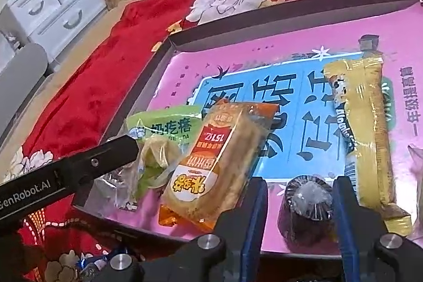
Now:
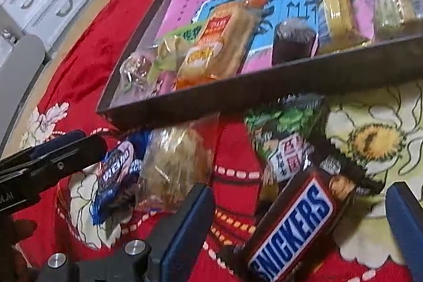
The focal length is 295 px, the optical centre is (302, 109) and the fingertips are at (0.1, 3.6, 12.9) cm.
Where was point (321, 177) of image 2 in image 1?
out of view
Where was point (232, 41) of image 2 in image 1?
[230, 168]
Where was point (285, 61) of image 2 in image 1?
[297, 243]
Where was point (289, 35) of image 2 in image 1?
[303, 210]
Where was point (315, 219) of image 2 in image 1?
out of view
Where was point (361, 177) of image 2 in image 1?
out of view
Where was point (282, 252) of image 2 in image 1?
out of view
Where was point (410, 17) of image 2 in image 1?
out of view
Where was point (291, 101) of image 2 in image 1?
out of view
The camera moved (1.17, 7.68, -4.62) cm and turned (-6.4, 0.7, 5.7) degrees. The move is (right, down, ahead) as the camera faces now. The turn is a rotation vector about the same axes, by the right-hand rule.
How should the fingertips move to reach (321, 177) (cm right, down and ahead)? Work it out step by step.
In image 1: out of view, so can't triangulate
Estimated depth ≈ 12.6 cm
Right of the camera = (x − centre x) × depth ÷ focal length = (321 − 302) × 12.6 ÷ 295 = 0.8 cm
Down from the camera = (y − centre y) × depth ÷ focal length = (177 − 109) × 12.6 ÷ 295 = 2.9 cm
From the fingertips = (right, down, depth) − fingertips = (0.8, 2.9, 12.6) − (0.1, 3.6, 12.9) = (0.7, -0.7, -0.3) cm
Between the fingers? yes
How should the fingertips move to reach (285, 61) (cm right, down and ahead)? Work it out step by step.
In image 1: (297, 243)
Lens distortion: large, but it has little effect on this depth
Without the rotation = (297, 243) rotated by (6.4, -0.7, -5.7) degrees = (305, 205)
Shift in y = 205 − 61 = 144 px
Pixels from centre = 205 − 109 = 96 px
Depth = (focal length × move down − pixels from centre × move ahead) ÷ shift = (295 × 7.68 − 96 × (-4.62)) ÷ 144 = (2265.6 − (-443.52)) ÷ 144 = 2709.12 ÷ 144 = 18.8 cm
Right of the camera = (x − centre x) × depth ÷ focal length = (285 − 302) × 18.8 ÷ 295 = -1.1 cm
Down from the camera = (y − centre y) × depth ÷ focal length = (61 − 109) × 18.8 ÷ 295 = -3.1 cm
From the fingertips = (right, down, depth) − fingertips = (-1.1, -3.1, 18.8) − (0.1, 3.6, 12.9) = (-1.2, -6.7, 5.9) cm
Between the fingers? no
